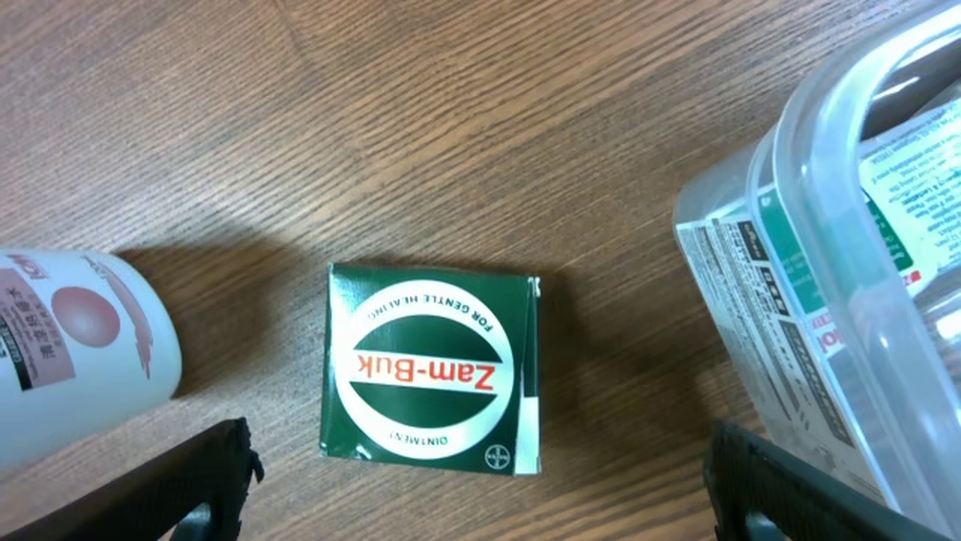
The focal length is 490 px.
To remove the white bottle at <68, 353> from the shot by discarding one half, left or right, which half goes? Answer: left
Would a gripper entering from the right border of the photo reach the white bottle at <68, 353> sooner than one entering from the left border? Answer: no
